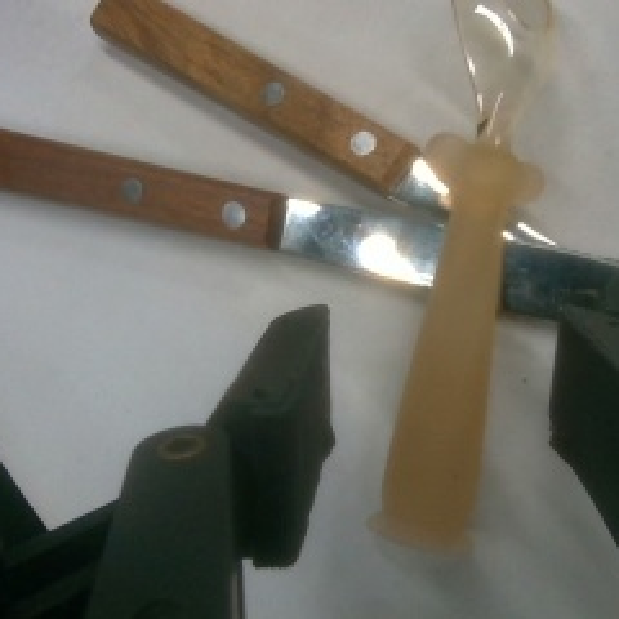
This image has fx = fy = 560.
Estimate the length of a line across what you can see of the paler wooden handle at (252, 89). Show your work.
Physical span ~ 1.4 cm
Opposite edges: (240, 111), (268, 62)
Span in pixels = sqrt((268 - 240)**2 + (111 - 62)**2) = 56 px
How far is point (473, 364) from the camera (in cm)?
10.9
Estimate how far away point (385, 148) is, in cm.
12.4
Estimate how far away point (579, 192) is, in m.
0.13
